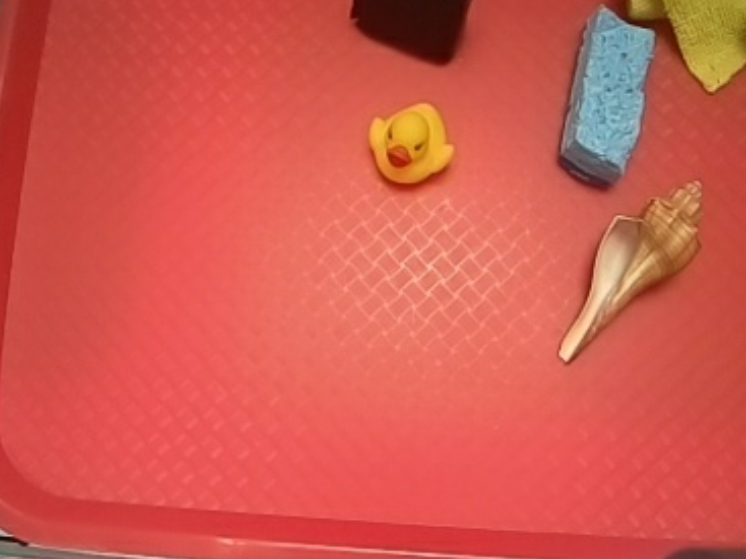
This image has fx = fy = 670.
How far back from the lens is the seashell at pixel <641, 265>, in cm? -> That's 26.8 cm.
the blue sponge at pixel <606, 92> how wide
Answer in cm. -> Close to 3.0 cm.
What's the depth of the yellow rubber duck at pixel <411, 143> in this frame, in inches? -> Approximately 10.7 in.
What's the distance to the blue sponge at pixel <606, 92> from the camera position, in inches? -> Roughly 10.7 in.
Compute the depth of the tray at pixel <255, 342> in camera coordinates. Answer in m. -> Roughly 0.291 m from the viewpoint.
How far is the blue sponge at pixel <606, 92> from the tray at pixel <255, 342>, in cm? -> approx 18.1 cm
